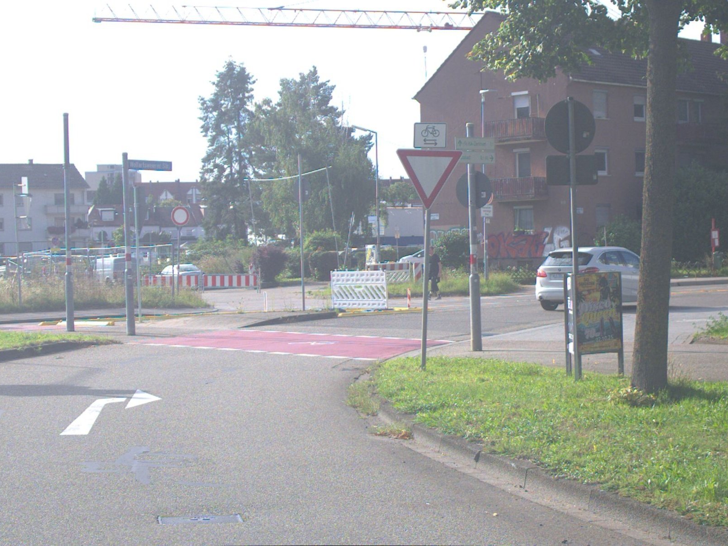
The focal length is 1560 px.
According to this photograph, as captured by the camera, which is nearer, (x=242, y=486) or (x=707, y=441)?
(x=242, y=486)

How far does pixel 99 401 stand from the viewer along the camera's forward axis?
1683 centimetres

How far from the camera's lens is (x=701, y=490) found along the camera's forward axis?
896 centimetres

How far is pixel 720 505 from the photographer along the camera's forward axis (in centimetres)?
846

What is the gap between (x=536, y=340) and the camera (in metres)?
26.9

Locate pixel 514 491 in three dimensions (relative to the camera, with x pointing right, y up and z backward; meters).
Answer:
(1.00, -1.43, -10.32)

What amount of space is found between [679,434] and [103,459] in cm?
448

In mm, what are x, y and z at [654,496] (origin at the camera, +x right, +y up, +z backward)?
(1666, -1272, -8963)

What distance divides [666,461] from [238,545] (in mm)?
3612

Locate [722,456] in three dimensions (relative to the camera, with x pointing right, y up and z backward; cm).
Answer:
(243, -123, -1059)

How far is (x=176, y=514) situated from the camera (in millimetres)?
9389

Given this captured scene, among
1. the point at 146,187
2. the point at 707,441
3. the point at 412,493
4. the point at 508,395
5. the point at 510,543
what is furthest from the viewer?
the point at 146,187

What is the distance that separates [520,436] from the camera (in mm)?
11945

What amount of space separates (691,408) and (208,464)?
4551 mm

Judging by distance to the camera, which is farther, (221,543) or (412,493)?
(412,493)

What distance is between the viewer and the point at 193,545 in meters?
8.45

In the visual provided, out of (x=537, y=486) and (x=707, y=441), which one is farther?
(x=707, y=441)

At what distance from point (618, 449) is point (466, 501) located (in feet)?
5.98

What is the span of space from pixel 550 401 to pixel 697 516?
680 cm

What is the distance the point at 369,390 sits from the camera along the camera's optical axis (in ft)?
56.8

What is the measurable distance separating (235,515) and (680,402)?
584cm

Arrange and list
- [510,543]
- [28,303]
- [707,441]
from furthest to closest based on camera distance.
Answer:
1. [28,303]
2. [707,441]
3. [510,543]

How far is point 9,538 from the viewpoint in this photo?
852 cm
